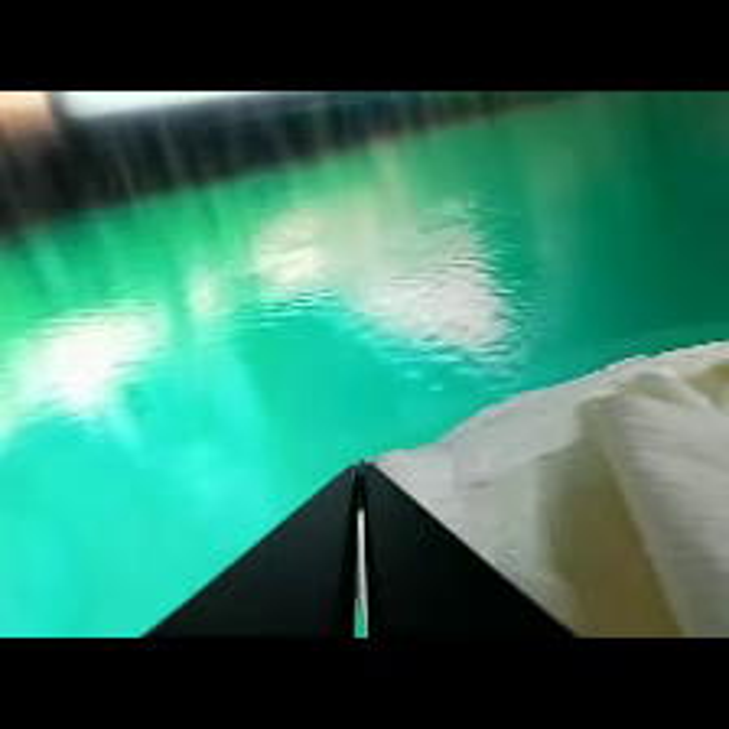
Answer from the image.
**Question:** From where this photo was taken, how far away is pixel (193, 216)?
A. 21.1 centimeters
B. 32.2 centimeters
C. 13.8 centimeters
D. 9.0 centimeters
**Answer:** B. 32.2 centimeters

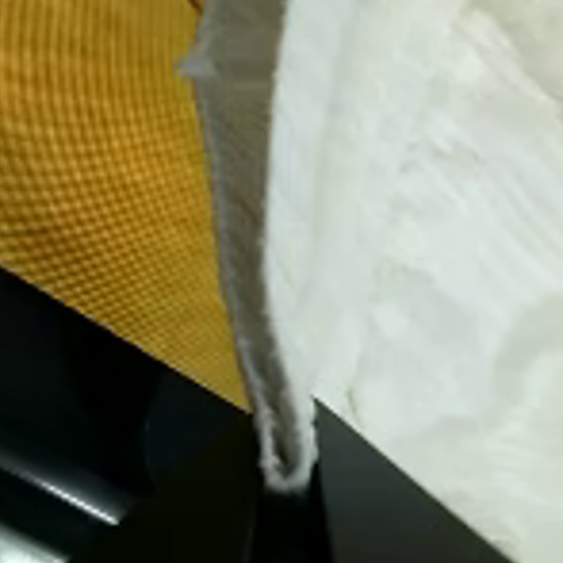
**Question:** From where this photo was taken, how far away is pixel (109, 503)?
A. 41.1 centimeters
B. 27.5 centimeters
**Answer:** B. 27.5 centimeters

